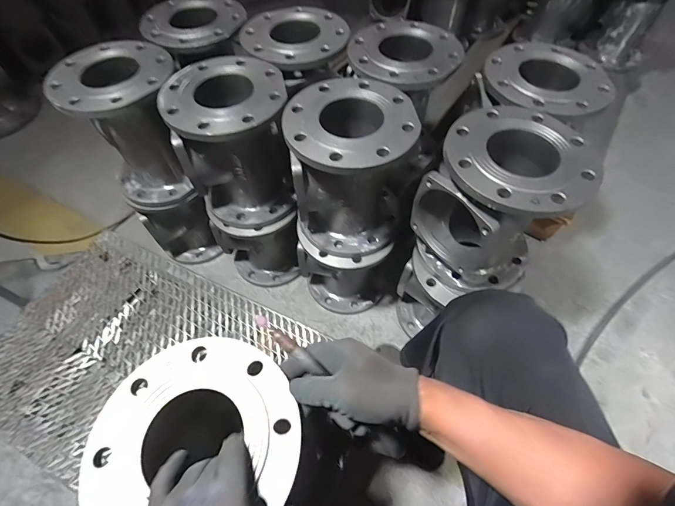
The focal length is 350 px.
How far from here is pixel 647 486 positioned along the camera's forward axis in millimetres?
269

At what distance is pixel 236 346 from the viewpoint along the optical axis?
41.0 cm

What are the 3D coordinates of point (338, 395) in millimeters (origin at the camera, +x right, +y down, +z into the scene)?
(1, 141, 342)

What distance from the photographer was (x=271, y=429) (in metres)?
0.357

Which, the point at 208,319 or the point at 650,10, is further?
the point at 650,10

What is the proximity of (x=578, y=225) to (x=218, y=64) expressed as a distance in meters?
1.053

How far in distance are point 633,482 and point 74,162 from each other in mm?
1512

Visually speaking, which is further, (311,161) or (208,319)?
(208,319)

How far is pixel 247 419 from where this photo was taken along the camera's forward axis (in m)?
0.361

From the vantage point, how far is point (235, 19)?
731 millimetres

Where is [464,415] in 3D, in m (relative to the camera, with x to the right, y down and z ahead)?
(0.118, 0.151, 0.322)

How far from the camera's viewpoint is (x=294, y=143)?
0.521 metres

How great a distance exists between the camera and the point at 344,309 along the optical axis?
90.2 cm

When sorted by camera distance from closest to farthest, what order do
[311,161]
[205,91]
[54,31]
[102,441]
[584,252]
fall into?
[102,441], [311,161], [205,91], [584,252], [54,31]

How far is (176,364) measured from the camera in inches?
15.66

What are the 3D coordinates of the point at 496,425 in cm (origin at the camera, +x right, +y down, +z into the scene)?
(14.6, 15.8, 31.7)

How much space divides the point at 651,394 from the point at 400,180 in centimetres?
75.5

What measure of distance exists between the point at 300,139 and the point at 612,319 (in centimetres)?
90.8

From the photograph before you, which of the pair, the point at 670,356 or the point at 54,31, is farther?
the point at 54,31

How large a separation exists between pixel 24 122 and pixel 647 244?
2242 millimetres

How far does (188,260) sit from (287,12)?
26.00 inches

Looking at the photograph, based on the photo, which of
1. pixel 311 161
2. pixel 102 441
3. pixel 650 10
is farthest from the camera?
pixel 650 10

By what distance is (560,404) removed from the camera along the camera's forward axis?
35.9cm
